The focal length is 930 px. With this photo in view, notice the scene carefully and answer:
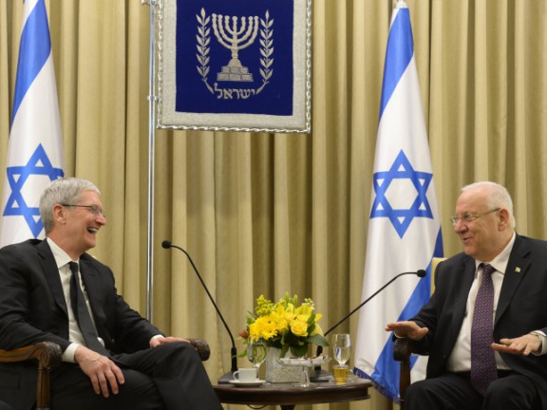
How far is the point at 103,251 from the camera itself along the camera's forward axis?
5444 mm

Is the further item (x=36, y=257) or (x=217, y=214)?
(x=217, y=214)

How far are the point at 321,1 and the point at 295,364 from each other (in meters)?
2.73

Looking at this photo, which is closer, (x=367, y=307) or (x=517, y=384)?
(x=517, y=384)

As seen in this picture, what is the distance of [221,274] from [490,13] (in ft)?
8.17

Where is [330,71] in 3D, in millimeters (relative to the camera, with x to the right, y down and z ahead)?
(363, -856, 5995)

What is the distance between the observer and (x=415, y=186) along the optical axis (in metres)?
5.42

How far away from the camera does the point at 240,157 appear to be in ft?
18.7

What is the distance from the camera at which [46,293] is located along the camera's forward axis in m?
3.91

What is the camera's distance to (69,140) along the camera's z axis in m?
5.49

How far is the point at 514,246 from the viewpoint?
4157 mm

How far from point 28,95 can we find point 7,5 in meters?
0.77

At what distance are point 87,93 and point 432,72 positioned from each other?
2173mm

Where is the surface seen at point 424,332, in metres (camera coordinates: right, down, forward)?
(0.66, 0.56, 4.11)

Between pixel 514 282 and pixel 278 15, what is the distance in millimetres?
2201

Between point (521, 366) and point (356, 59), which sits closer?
point (521, 366)

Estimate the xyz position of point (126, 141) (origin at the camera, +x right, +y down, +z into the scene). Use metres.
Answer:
(-0.87, -0.38, 5.57)

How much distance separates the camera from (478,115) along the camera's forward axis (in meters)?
6.00

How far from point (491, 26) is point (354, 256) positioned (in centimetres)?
182

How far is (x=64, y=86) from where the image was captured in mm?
5473

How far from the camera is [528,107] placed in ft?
20.4
